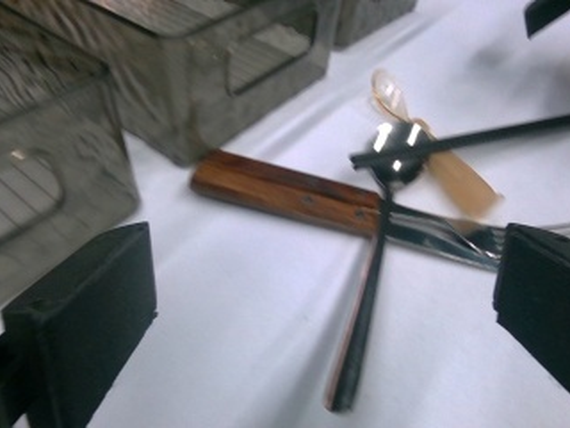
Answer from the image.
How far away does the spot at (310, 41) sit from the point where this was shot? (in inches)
about 10.1 in

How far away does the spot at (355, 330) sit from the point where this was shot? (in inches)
about 6.5 in

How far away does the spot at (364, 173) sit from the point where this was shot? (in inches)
about 9.2 in

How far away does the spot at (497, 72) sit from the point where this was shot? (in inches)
about 13.1 in

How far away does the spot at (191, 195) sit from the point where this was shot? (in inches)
about 8.3 in

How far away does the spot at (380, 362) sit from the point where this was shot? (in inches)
about 6.4 in

